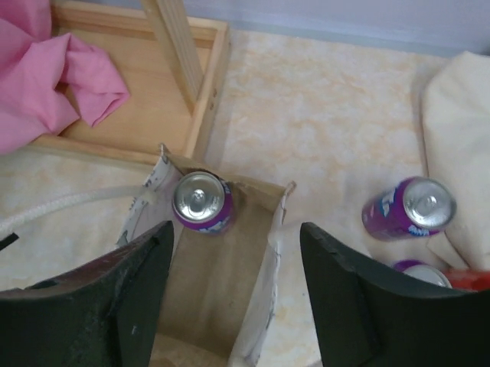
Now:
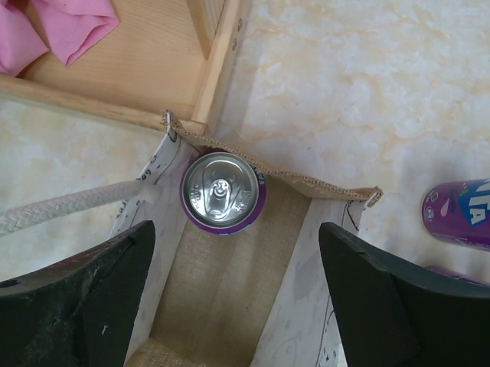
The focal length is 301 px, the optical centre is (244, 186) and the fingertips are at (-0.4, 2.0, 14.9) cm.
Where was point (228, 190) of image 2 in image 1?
[204, 197]
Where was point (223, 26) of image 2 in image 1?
[202, 94]
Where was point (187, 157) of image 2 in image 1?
[176, 179]
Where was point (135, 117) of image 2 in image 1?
[142, 158]
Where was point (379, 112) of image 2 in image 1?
[323, 146]
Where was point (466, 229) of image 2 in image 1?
[385, 223]
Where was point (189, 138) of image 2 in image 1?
[176, 161]
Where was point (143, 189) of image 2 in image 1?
[146, 193]
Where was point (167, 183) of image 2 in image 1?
[163, 196]
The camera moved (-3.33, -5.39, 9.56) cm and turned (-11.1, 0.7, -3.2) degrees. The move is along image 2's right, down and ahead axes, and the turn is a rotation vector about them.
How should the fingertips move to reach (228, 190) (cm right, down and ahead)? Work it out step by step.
In image 1: (204, 197)
Lens distortion: small
With the camera's turn undone = (204, 197) rotated by (11.1, -0.7, 3.2) degrees = (201, 136)
Parallax in y = 136 - 190 = -54 px
Pixels from centre = 136 - 186 = -50 px
Depth = (focal length * move down - pixels from centre * move ahead) / parallax = (301 * (-5.39) - (-50) * 9.56) / (-54) = (-1622.39 - (-478)) / (-54) = -1144.39 / (-54) = 21.2 cm
Right of the camera = (x - centre x) * depth / focal length = (228 - 244) * 21.2 / 301 = -1.1 cm
Down from the camera = (y - centre y) * depth / focal length = (190 - 186) * 21.2 / 301 = 0.3 cm
From the fingertips = (right, down, depth) - fingertips = (-1.1, 0.3, 21.2) - (-0.4, 2.0, 14.9) = (-0.7, -1.7, 6.3) cm
Between the fingers? no
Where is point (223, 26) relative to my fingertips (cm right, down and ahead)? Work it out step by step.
In image 1: (202, 94)
Lens distortion: small
With the camera's turn undone = (202, 94) rotated by (11.1, -0.7, 3.2) degrees = (202, 22)
Parallax in x = 202 - 223 = -21 px
Pixels from centre = 202 - 244 = -42 px
Depth = (focal length * move right - pixels from centre * move ahead) / parallax = (301 * (-3.33) - (-42) * 9.56) / (-21) = (-1002.33 - (-401.52)) / (-21) = -600.81 / (-21) = 28.6 cm
Right of the camera: about -2.1 cm
Down from the camera: about -15.4 cm
From the fingertips = (right, down, depth) - fingertips = (-2.1, -15.4, 28.6) - (-0.4, 2.0, 14.9) = (-1.7, -17.4, 13.7) cm
Between the fingers? no
